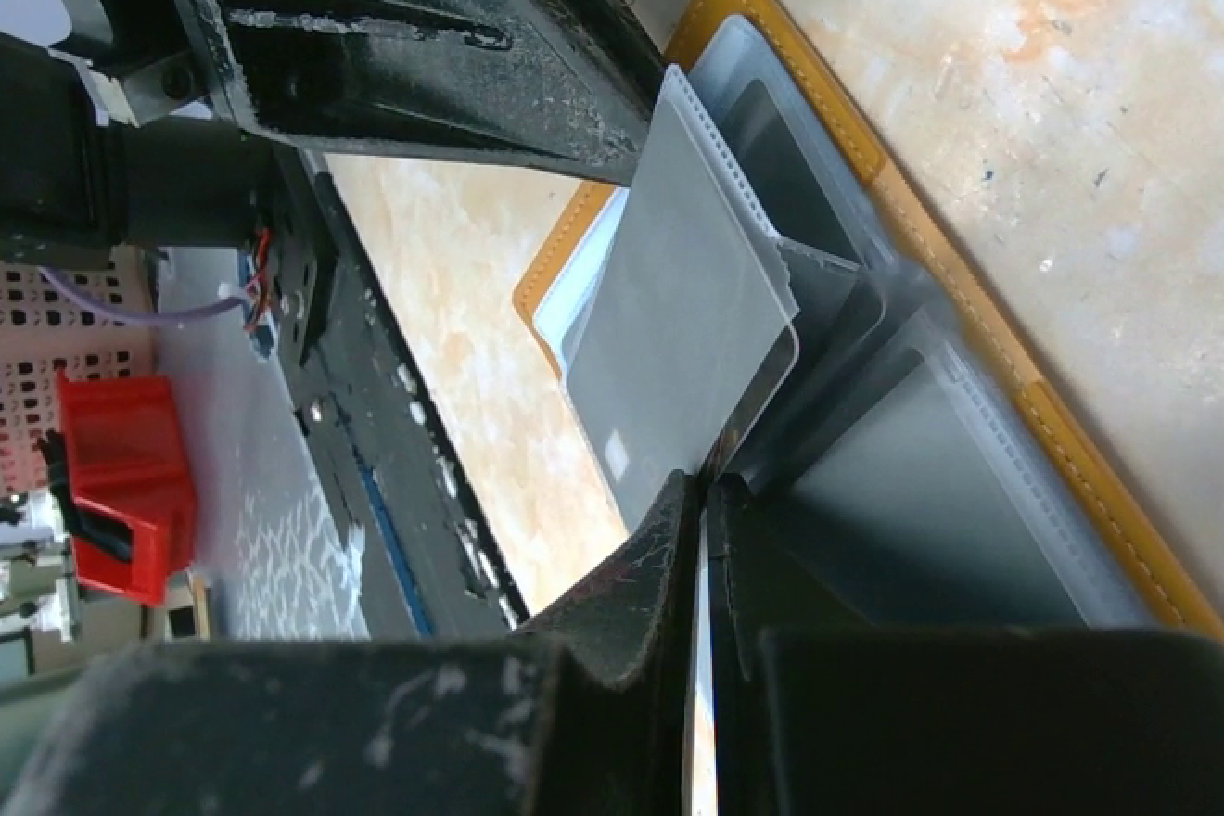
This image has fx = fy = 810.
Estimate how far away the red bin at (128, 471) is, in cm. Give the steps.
Real size ≈ 19.1 cm
Edges: (120, 379), (142, 602)
Size in pixels = √((142 − 120)² + (602 − 379)²) = 224 px
Depth = focal length × real size ÷ size in pixels = 810 × 19.1 ÷ 224 = 69.1 cm
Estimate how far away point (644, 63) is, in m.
0.146
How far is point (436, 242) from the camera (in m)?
0.272
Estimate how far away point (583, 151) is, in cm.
14.6
